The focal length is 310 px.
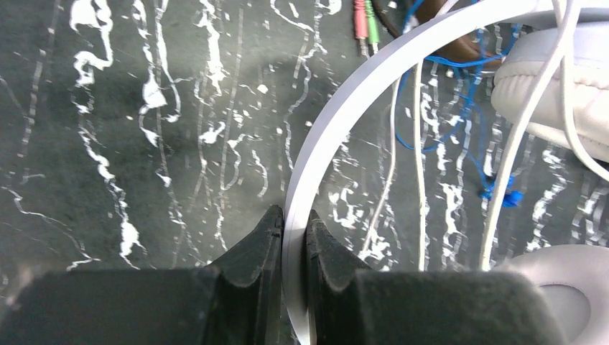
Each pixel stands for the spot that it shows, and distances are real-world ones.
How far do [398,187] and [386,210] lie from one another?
1.01 inches

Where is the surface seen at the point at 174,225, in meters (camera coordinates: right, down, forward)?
(-0.100, 0.040, 0.247)

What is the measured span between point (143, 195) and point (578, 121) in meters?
0.251

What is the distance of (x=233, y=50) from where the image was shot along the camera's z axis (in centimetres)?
23.1

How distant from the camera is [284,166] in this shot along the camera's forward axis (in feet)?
0.878

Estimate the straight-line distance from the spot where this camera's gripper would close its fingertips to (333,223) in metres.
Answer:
0.156

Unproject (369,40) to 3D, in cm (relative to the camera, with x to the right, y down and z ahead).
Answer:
(6.0, -11.5, 26.4)

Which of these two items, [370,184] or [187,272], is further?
[370,184]

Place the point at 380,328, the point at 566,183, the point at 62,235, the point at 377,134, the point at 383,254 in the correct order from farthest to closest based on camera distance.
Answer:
the point at 566,183 > the point at 383,254 > the point at 377,134 > the point at 62,235 > the point at 380,328

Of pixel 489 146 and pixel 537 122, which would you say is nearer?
pixel 537 122

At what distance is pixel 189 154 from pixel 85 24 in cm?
10.5

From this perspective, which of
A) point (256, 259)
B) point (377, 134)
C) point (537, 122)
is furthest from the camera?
point (377, 134)

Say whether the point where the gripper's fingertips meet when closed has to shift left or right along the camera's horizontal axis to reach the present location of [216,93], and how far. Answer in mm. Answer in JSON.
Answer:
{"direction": "left", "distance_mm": 60}

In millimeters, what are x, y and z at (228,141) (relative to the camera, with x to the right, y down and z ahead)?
(-56, -27, 246)

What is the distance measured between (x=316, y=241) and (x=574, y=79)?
0.336 feet

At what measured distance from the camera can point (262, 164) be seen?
0.260 m

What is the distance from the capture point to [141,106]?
21.9 centimetres

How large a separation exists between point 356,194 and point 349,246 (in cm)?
5.5

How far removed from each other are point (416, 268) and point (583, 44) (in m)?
0.294

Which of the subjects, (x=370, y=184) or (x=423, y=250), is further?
(x=423, y=250)

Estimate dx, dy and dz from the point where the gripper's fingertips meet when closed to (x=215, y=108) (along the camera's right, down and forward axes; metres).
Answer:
(-0.062, -0.069, 0.087)

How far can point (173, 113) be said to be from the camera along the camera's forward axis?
0.746 feet

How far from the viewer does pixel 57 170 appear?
0.211 m

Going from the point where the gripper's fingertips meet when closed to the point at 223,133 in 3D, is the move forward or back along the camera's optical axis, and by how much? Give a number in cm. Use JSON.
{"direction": "forward", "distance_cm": 9.4}

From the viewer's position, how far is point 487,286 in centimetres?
3.3

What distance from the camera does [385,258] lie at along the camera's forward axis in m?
0.332

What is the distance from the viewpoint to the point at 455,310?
0.101 feet
